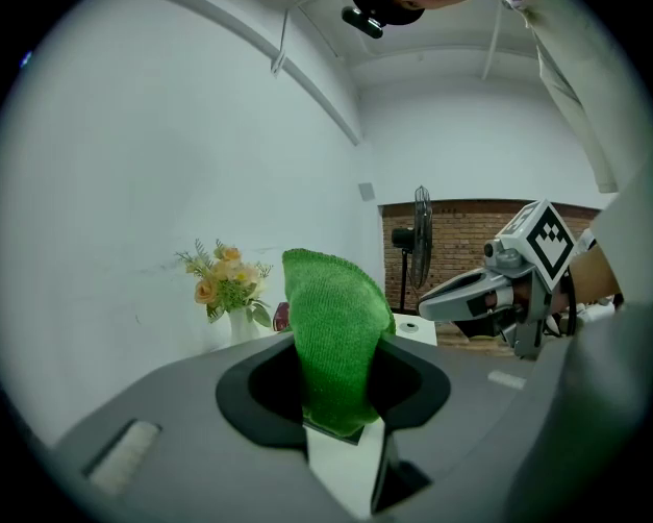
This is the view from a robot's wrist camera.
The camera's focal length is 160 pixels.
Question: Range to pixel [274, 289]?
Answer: Somewhere near 64.2 centimeters.

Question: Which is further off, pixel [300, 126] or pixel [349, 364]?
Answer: Pixel [300, 126] lies farther out.

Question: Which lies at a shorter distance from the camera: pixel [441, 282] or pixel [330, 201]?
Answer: Should be pixel [330, 201].

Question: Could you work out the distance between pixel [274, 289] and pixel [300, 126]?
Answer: roughly 89.8 centimeters

